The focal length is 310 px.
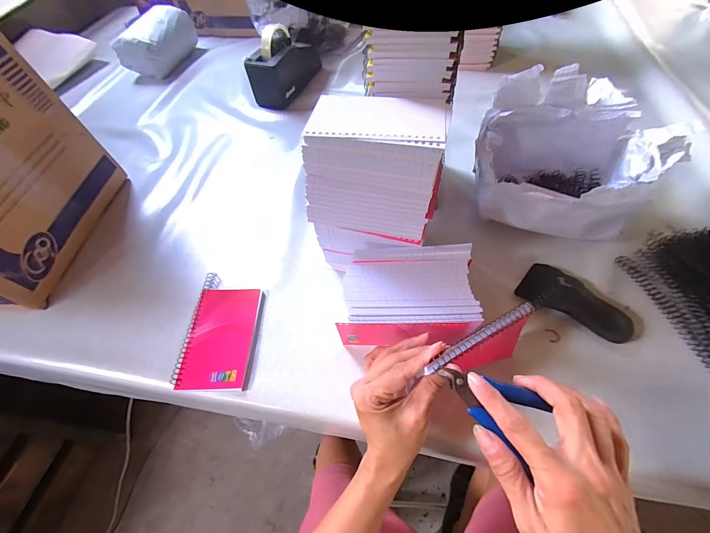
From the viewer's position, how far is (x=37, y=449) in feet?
2.92

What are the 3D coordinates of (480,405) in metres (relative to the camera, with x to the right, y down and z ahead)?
(0.094, 0.104, 0.230)

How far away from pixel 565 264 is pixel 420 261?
0.22m

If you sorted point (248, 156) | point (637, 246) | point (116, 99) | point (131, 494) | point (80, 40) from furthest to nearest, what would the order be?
point (131, 494), point (80, 40), point (116, 99), point (248, 156), point (637, 246)

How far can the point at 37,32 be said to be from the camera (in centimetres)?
76.3

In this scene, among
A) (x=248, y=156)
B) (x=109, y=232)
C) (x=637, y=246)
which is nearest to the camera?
(x=637, y=246)

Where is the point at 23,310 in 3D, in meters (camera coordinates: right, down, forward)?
(-0.436, 0.059, 0.406)

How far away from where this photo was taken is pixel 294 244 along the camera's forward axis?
0.47 metres

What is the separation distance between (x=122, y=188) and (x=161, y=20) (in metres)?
0.50

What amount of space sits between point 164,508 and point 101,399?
0.40 m

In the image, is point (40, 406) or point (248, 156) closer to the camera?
point (248, 156)

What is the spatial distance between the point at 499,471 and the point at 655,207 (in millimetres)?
486

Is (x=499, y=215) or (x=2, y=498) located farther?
(x=2, y=498)

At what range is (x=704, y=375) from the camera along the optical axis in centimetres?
31.9

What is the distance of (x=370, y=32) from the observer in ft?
0.99

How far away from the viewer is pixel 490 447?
0.716ft

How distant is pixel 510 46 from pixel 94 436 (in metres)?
1.66

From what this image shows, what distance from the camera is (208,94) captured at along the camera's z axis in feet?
2.29

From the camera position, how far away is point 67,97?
27.70 inches

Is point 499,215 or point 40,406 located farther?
point 40,406

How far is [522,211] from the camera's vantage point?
0.39 m

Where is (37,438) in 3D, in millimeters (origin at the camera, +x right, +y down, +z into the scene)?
(-916, 496, 889)

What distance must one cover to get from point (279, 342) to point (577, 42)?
93.3 cm
